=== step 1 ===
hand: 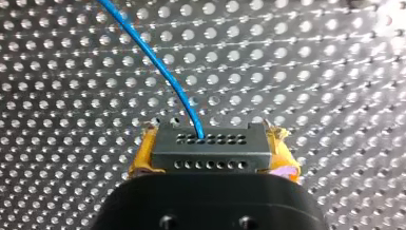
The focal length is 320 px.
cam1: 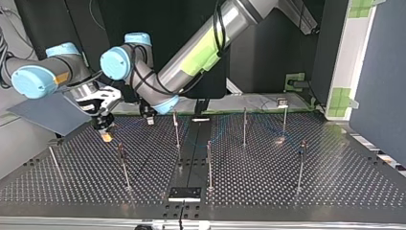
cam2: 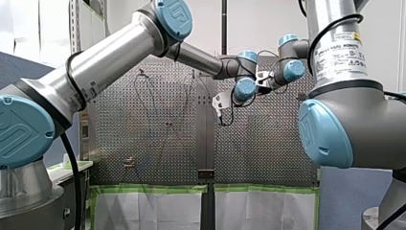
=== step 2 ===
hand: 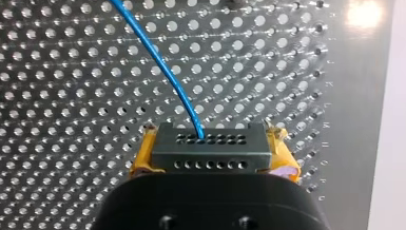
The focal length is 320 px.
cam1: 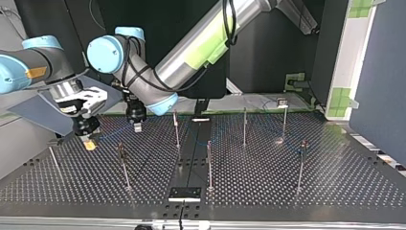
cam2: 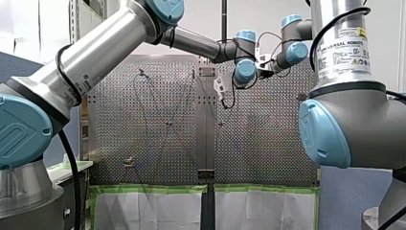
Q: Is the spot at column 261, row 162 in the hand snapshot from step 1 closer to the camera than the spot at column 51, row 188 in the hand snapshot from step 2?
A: yes
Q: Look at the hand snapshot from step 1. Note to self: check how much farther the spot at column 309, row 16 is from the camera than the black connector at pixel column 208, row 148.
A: approximately 0.145 meters
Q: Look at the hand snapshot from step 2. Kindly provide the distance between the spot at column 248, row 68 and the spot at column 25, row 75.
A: approximately 0.227 meters
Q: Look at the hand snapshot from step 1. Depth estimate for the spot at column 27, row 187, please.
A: approximately 0.372 meters
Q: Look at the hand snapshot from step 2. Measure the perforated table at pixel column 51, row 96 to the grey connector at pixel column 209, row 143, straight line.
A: approximately 0.271 meters
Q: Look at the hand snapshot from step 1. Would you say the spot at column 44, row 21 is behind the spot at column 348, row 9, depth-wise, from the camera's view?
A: yes
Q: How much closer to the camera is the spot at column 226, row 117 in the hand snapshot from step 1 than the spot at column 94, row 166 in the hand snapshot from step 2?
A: 0.055 meters
